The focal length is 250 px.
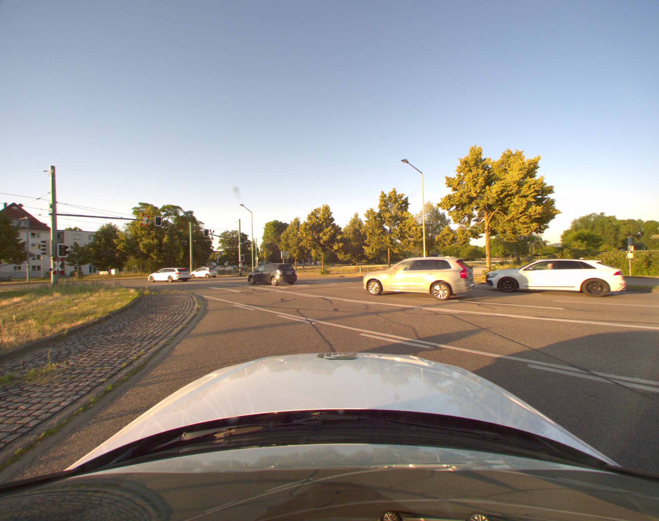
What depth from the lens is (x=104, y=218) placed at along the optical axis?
67.2 ft

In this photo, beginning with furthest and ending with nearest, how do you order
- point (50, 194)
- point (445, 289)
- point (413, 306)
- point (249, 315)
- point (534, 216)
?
point (50, 194) > point (534, 216) > point (445, 289) > point (413, 306) > point (249, 315)

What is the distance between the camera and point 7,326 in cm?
568

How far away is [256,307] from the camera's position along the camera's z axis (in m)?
8.69

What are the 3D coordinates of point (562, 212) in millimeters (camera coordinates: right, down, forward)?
(16098, -3232, 17388)

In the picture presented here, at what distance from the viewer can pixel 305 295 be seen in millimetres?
11871

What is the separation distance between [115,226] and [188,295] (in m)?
55.0

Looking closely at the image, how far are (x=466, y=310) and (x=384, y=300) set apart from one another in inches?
121

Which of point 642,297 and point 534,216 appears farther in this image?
point 534,216

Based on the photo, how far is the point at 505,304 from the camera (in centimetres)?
855

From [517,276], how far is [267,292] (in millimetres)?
12673

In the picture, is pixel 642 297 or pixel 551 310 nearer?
pixel 551 310

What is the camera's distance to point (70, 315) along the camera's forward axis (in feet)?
21.8

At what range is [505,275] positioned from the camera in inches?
483

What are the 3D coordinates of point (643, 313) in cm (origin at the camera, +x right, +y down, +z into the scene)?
(872, 151, 696)

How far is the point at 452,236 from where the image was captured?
20.6m

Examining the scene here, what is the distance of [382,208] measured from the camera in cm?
2561

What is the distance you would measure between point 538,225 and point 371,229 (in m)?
15.5

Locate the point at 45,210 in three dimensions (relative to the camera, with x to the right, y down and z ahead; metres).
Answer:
(-24.73, -4.08, 21.14)

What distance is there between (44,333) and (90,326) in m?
0.86

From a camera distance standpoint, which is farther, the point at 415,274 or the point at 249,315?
the point at 415,274

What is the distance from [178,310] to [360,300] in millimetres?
6352

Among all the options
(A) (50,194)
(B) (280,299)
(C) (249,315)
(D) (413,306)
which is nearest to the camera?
(C) (249,315)
